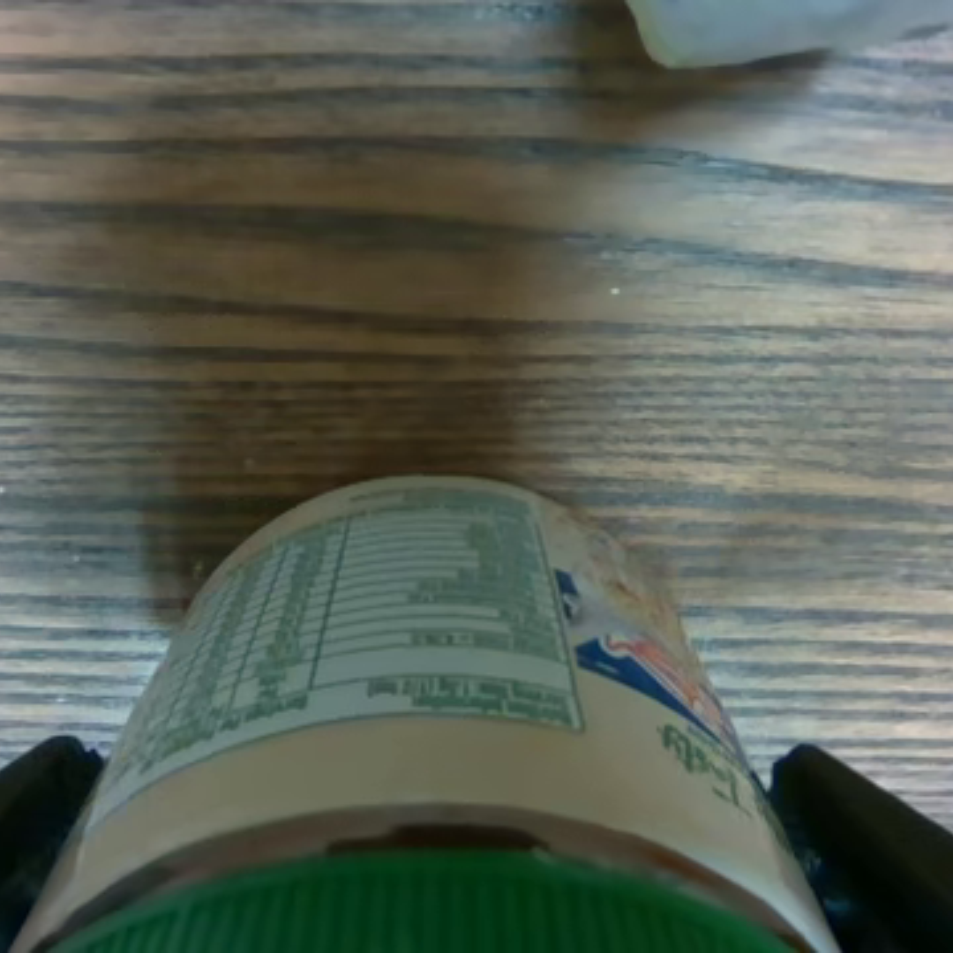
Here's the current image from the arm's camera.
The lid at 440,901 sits 0.041 m from the gripper's fingertips.
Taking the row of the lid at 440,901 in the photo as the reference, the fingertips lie above it.
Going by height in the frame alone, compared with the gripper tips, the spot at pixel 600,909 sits lower.
